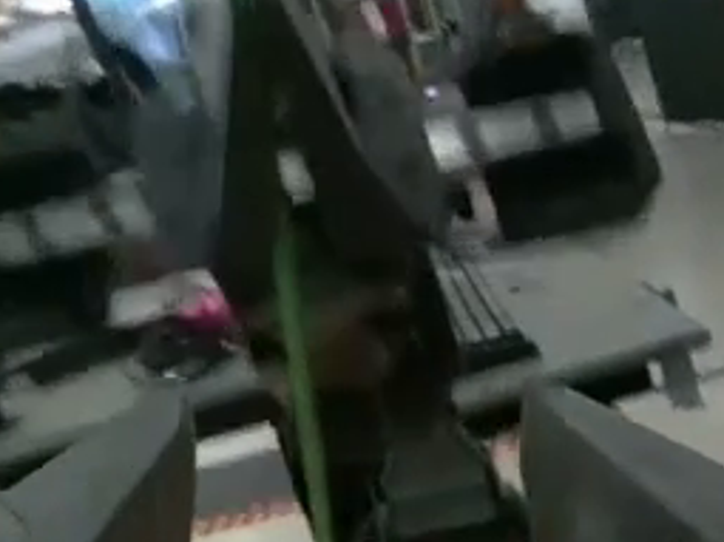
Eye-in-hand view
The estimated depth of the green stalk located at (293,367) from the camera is 11.2 in.
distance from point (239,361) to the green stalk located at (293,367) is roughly 26.4 in
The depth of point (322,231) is 9.0 in.
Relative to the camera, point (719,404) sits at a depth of 105.1 in.
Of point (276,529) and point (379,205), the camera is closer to point (379,205).
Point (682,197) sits 186.0 in from the camera.
